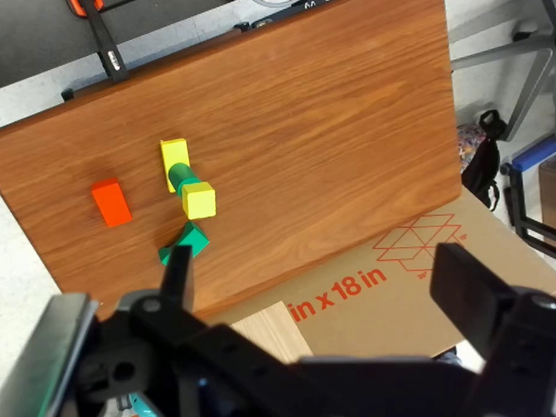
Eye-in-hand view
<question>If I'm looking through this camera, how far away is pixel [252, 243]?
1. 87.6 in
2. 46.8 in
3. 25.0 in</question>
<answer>3</answer>
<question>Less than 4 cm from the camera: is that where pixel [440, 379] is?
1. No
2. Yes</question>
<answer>1</answer>
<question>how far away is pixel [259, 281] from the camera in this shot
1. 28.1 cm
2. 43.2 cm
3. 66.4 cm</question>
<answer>3</answer>
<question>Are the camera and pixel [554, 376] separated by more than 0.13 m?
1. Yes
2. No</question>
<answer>2</answer>
